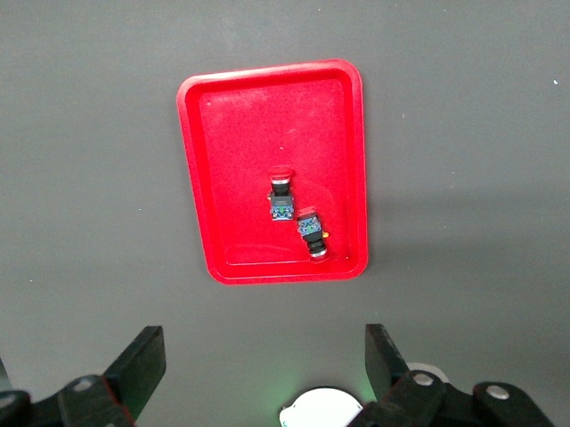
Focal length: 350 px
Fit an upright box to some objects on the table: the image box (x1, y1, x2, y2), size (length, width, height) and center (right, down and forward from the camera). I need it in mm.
red plastic tray: [177, 60, 368, 285], [329, 266, 24], [-13, -49, 539] mm

